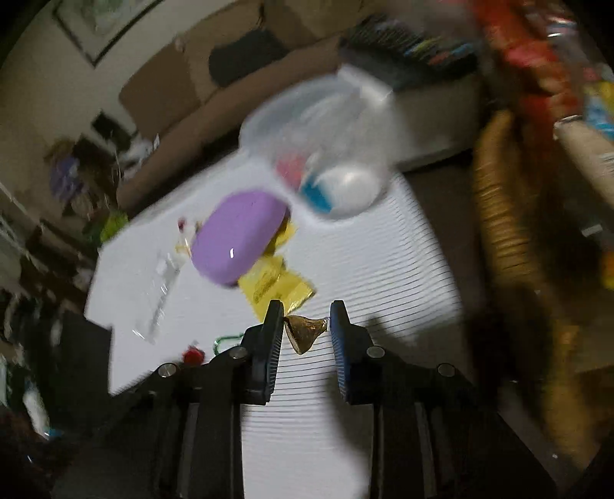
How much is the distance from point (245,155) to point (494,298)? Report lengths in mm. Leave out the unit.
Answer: 401
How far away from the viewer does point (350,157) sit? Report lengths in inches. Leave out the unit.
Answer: 7.6
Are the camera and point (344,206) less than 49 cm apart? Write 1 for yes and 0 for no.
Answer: 1
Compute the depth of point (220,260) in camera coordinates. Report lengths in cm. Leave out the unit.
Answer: 24.1
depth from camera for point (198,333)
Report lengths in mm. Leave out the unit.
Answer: 237
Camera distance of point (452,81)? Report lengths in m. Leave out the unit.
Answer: 0.133
